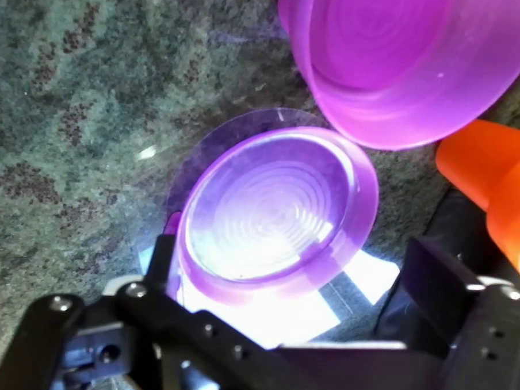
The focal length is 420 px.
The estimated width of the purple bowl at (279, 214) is 18 centimetres.
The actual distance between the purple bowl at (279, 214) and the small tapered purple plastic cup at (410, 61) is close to 17 centimetres.
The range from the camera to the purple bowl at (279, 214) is 38 centimetres.
